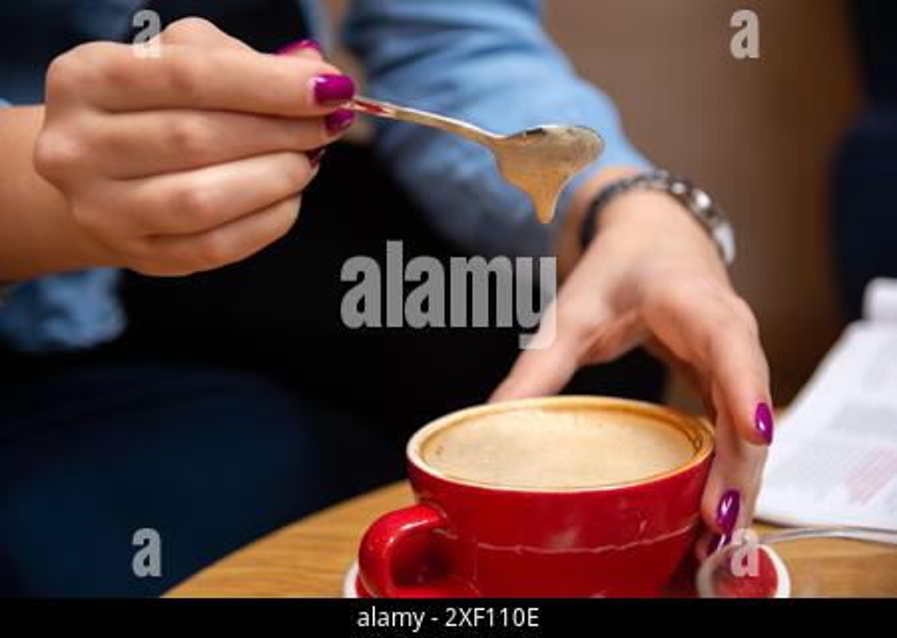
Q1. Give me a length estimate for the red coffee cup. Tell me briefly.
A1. around 10.4 centimetres

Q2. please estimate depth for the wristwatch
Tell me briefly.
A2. Somewhere near 73.9 centimetres.

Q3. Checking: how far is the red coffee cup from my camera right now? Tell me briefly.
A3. 55.4 centimetres, roughly.

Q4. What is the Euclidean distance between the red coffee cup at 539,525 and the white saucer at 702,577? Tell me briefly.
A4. Estimated: 6.2 centimetres.

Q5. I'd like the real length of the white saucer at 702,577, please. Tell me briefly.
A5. Probably 14.5 centimetres.

